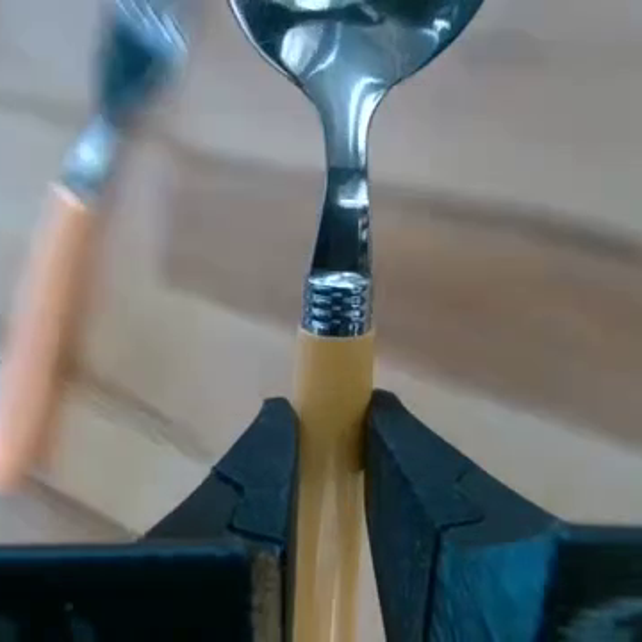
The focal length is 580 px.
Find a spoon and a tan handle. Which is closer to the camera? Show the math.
Spoon: pixel (348, 47), depth ≈ 8.2 cm
Tan handle: pixel (18, 416), depth ≈ 19.6 cm
Comparison: 8.2 < 19.6
Answer: spoon
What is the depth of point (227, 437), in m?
0.174
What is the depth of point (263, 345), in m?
0.162
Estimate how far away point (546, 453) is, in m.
0.136
